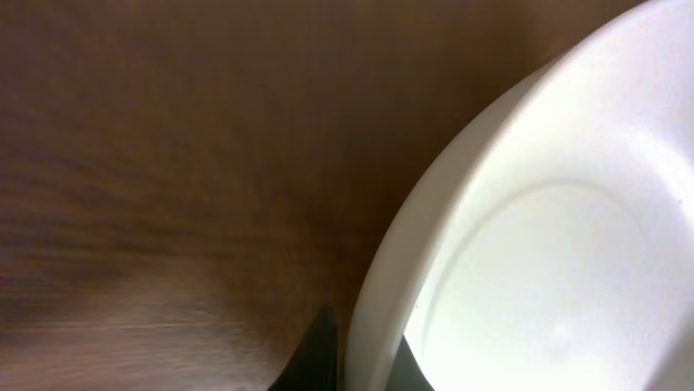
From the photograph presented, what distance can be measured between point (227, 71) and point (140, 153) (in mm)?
38

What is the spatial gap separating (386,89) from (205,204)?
3.36 inches

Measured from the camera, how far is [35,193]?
9.0 centimetres

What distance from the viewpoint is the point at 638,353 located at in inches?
5.95

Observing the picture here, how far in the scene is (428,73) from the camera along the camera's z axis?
0.159m

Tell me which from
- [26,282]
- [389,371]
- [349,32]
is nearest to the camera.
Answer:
[389,371]

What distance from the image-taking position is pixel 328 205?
132mm

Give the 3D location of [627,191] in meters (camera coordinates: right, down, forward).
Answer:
(0.115, -0.001, 0.141)

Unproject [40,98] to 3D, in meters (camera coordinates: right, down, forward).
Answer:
(-0.079, -0.025, 0.091)

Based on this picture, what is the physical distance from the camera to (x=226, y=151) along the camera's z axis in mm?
114

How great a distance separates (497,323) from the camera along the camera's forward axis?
13.2 centimetres

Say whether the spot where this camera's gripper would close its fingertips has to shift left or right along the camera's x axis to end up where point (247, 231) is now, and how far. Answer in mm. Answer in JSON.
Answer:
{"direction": "left", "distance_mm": 32}

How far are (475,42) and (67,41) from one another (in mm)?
166

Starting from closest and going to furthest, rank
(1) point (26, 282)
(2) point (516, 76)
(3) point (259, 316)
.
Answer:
1. (1) point (26, 282)
2. (3) point (259, 316)
3. (2) point (516, 76)

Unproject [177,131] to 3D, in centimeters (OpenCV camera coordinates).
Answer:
(-5.1, -1.9, 10.7)

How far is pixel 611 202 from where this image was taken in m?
0.141

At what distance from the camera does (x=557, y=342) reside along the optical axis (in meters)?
0.144

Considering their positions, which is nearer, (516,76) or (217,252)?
(217,252)

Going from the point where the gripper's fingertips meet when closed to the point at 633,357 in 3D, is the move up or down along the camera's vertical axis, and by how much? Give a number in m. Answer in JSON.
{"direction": "down", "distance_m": 0.036}

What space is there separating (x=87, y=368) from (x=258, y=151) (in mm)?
78

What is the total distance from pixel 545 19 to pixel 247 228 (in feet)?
0.693

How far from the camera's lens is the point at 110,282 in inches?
3.85

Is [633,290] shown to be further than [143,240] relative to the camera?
Yes

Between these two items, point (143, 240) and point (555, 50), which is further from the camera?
point (555, 50)

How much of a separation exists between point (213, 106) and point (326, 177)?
1.81 inches

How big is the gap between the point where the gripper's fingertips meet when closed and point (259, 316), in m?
0.037

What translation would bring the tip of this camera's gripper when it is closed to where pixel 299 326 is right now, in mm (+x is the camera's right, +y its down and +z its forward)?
(-15, 12, 30)
